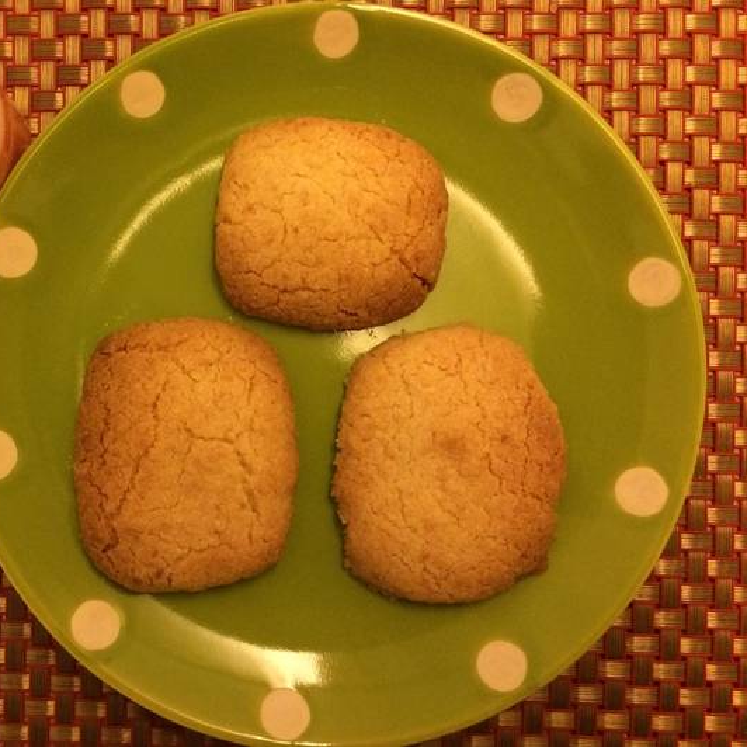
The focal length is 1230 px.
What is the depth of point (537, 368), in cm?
33.1
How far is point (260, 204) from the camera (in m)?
0.321
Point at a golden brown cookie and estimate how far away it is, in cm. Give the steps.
Location: (448, 466)
Endpoints: (443, 601), (451, 329)
Size in pixels = √((451 − 443)² + (601 − 329)²) = 272 px
True size ≈ 7.0 cm
Distance = focal length × true size ÷ size in pixels = 1230 × 7.0 ÷ 272 = 31.7 cm
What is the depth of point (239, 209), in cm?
32.3
